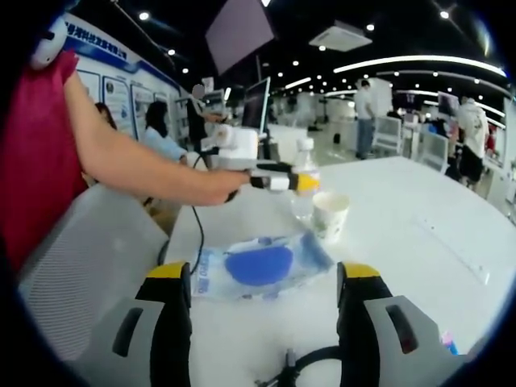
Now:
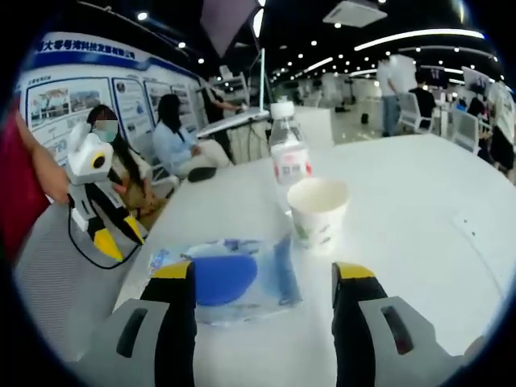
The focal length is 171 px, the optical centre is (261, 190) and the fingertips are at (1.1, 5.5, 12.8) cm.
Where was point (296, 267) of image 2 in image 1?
[323, 247]
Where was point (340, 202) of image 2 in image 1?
[346, 206]
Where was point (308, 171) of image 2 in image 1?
[318, 187]
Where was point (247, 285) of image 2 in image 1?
[287, 266]
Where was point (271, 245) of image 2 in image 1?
[298, 238]
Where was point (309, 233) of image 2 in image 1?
[327, 225]
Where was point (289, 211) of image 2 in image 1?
[305, 214]
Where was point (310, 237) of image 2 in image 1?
[328, 228]
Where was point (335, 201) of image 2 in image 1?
[343, 205]
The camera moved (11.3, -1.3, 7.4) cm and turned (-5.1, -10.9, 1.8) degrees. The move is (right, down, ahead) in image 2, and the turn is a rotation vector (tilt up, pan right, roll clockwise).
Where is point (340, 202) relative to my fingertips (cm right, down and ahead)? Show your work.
Match in image 1: (346, 206)
Lens distortion: too large to triangulate
Depth: about 16.2 cm
Right of the camera: about 8.1 cm
Down from the camera: about 1.3 cm
From the fingertips = (right, down, depth) - fingertips = (8.1, 1.3, 16.2) - (1.1, 5.5, 12.8) = (7.0, -4.2, 3.4) cm
Is that point where the fingertips would close? no
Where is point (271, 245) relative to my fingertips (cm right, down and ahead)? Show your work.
Match in image 1: (298, 238)
Lens distortion: small
Corrected for the turn = (298, 238) rotated by (5.1, 10.9, -1.8) degrees = (334, 223)
Shift in x = 334 - 271 = 63 px
Pixels from centre = 334 - 261 = 73 px
Depth = (focal length * move right - pixels from centre * move ahead) / shift = (171 * 11.3 - 73 * 7.4) / 63 = (1932.3 - 540.2) / 63 = 1392.1 / 63 = 22.1 cm
Right of the camera: about 1.3 cm
Down from the camera: about 7.4 cm
From the fingertips = (right, down, depth) - fingertips = (1.3, 7.4, 22.1) - (1.1, 5.5, 12.8) = (0.2, 1.9, 9.3) cm
Is that point where the fingertips would close? no
